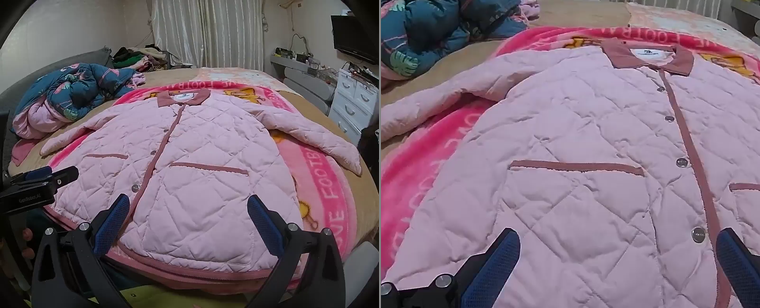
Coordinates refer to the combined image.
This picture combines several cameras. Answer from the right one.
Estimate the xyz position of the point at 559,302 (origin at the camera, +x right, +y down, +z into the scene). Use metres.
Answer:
(-0.013, 0.109, 0.154)

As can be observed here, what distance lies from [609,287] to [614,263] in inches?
0.79

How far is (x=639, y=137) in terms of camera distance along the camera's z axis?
0.955 feet

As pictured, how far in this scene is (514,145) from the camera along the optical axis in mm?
280

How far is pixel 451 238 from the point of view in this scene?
18.5 centimetres

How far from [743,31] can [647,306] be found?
3.18 metres

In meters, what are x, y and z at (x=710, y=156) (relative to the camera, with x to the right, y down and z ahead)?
(0.173, 0.002, 0.262)

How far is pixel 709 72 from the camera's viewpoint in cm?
46.9

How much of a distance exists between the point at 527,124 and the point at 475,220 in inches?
6.01

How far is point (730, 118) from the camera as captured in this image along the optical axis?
13.06 inches

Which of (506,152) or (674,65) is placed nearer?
(506,152)

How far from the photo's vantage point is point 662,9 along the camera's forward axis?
135.7cm

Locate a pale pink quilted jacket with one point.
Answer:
(600, 151)

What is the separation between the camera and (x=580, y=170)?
9.48 inches

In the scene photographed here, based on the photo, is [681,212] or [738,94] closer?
[681,212]

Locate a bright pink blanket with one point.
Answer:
[402, 198]

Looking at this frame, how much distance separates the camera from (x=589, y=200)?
21.1cm

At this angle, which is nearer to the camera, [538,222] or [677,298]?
[677,298]

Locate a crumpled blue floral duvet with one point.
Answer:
[421, 19]

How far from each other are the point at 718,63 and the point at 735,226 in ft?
1.96
